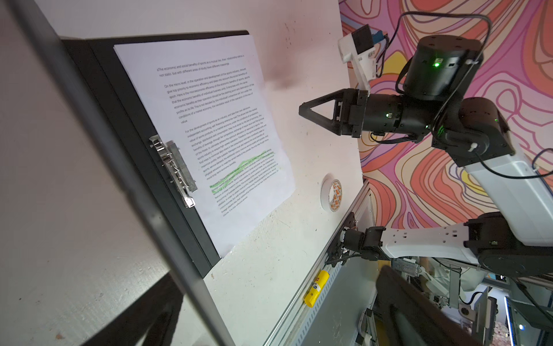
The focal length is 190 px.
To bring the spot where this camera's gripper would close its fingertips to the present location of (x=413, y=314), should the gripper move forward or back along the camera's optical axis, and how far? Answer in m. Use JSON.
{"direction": "back", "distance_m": 0.023}

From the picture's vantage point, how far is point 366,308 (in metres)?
0.868

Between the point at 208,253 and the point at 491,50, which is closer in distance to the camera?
the point at 208,253

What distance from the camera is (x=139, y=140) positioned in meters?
0.234

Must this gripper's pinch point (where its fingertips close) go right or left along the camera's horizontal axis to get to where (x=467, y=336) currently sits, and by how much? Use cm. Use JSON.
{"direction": "right", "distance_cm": 5.9}

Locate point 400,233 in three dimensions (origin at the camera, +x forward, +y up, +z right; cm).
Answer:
(50.6, -15.5, 32.2)

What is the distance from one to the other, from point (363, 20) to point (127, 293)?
859mm

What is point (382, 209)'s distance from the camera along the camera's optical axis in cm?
86.5

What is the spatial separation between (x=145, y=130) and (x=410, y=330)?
28.9 cm

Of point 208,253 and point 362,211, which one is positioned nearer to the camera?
point 208,253

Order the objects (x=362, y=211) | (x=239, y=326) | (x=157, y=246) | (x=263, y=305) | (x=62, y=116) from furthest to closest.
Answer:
(x=362, y=211) → (x=263, y=305) → (x=239, y=326) → (x=157, y=246) → (x=62, y=116)

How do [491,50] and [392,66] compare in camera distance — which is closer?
[491,50]

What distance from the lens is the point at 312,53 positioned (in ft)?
1.649

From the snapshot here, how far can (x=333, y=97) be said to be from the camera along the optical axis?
0.998 feet

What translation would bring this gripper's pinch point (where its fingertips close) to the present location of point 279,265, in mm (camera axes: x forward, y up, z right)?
(340, -149, 7)

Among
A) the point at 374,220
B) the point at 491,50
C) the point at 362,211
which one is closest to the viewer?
the point at 491,50

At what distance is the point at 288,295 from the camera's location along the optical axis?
0.459 m

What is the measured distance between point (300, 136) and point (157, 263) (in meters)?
0.365

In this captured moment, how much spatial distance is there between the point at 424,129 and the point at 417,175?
0.518 metres

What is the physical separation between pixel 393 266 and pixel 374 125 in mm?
964

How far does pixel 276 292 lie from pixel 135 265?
0.298m

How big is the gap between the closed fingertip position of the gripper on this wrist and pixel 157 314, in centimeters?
5.0

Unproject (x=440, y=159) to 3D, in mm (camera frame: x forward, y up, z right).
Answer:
(653, 36, 552)

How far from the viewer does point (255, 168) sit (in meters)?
0.370

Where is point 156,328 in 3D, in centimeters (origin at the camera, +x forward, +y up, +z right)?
(7.9, -6.1, -5.0)

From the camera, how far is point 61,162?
0.188 m

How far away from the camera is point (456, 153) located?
0.278 m
